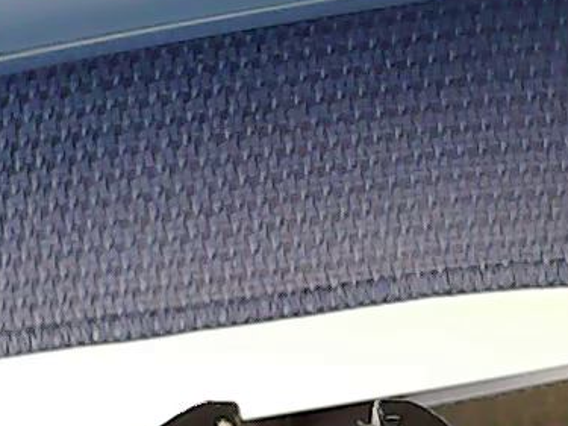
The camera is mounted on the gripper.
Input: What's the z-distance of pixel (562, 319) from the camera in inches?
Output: Roughly 11.3 inches.
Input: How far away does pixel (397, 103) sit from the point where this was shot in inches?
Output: Close to 10.7 inches.
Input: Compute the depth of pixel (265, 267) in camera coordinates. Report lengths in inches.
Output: Roughly 11.0 inches.
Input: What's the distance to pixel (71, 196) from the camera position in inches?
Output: It's 10.9 inches away.
